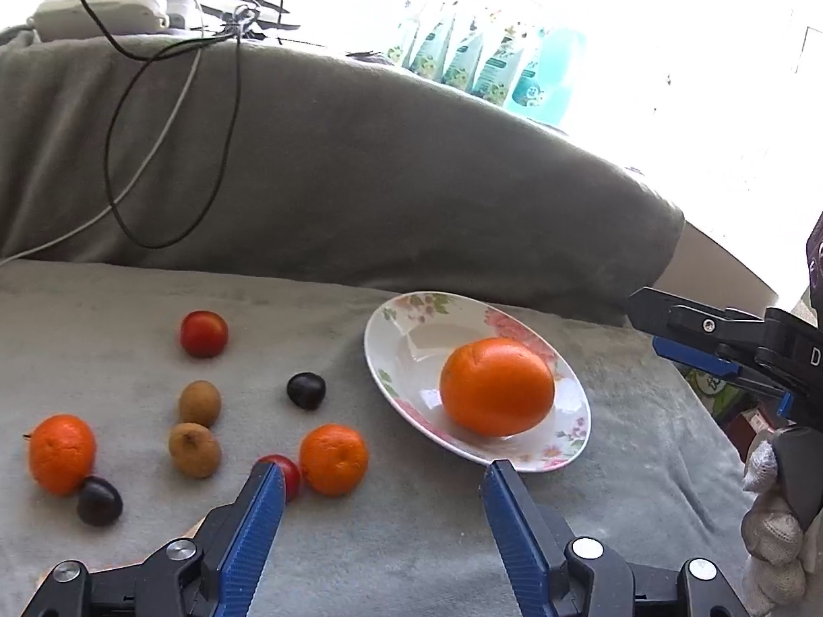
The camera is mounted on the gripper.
**the soft grey blanket at pixel (393, 587) or the dark fruit at pixel (100, 501) nearer to camera**
the dark fruit

**Find the depth of the small mandarin at pixel (333, 459).**
20.1 cm

**From this photo, how wide is the small mandarin at pixel (333, 459)?**
3.6 cm

